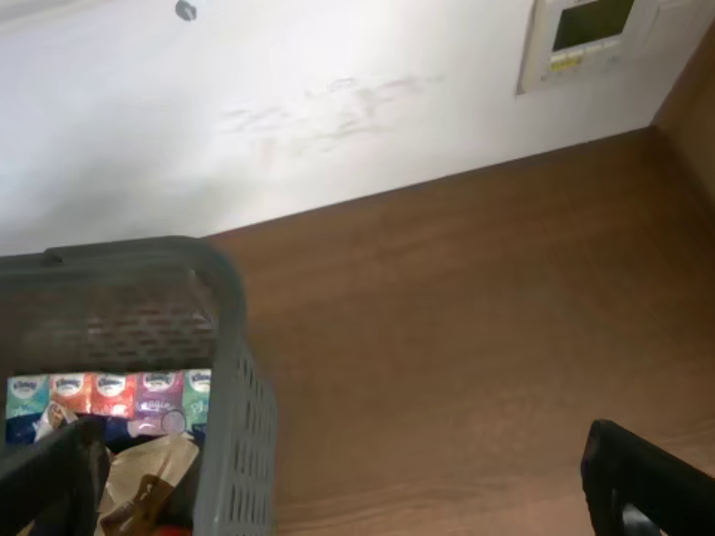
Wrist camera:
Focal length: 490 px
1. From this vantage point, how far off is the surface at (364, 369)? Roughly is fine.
60 cm
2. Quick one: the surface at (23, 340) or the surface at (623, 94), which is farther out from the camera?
the surface at (623, 94)
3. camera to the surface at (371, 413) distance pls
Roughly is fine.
57 cm
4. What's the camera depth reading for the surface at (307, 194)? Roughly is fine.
70 cm
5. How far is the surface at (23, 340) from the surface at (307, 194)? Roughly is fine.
39 cm
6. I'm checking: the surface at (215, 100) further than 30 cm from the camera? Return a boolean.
true
